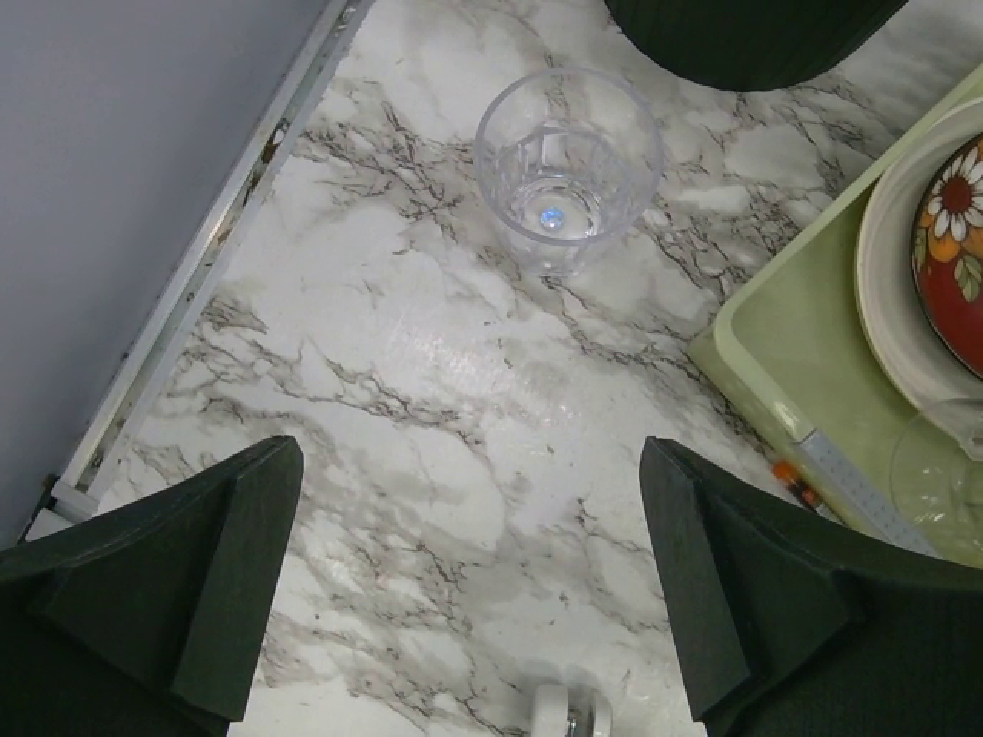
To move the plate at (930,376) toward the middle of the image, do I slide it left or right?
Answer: Left
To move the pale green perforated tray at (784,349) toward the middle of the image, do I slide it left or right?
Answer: Left
